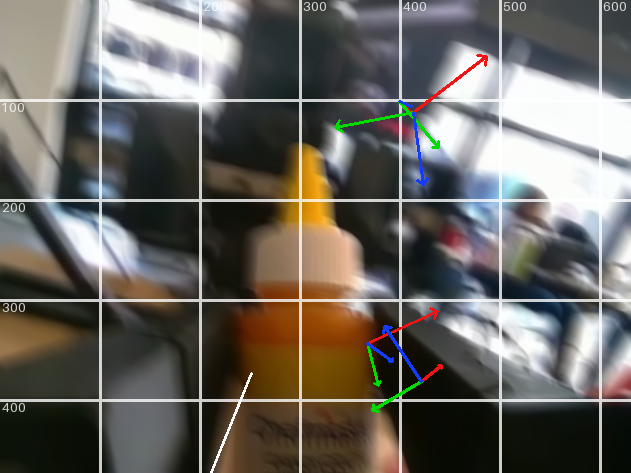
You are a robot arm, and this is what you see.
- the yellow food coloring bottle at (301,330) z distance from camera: 0.087 m
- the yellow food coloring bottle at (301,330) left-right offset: 0.003 m to the left
